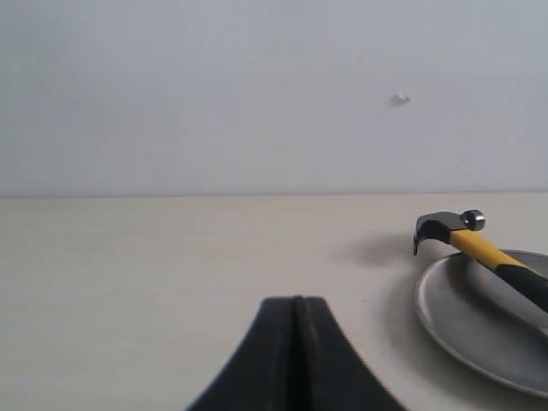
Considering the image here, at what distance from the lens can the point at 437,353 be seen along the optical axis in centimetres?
42.8

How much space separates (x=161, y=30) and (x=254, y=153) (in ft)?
0.582

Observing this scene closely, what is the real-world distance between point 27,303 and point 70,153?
0.229 metres

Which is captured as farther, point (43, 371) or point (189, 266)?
point (189, 266)

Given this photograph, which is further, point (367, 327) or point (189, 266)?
point (189, 266)

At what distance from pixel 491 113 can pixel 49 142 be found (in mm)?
531

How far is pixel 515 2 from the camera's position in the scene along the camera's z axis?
0.579 metres

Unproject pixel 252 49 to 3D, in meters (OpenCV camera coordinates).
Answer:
(-0.024, -0.174, 0.605)

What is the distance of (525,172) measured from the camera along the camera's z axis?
687 millimetres

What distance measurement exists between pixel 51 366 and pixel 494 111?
0.536m

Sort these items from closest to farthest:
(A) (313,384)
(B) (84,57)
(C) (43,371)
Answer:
(A) (313,384), (C) (43,371), (B) (84,57)

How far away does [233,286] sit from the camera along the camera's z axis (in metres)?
0.518

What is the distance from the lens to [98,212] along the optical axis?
66.4 cm

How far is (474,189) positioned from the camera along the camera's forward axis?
69.8 cm

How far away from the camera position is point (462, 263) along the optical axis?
519mm

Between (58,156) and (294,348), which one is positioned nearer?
(294,348)

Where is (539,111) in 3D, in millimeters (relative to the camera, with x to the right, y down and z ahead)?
(317, -112, 644)

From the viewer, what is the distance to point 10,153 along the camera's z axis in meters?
0.673

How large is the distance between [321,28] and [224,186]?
229 millimetres

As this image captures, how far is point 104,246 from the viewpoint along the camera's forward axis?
59.2 centimetres

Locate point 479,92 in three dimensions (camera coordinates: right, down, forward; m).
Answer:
(0.241, -0.132, 0.631)

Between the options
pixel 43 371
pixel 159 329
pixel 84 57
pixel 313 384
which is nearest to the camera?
pixel 313 384

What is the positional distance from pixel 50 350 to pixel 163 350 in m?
0.089
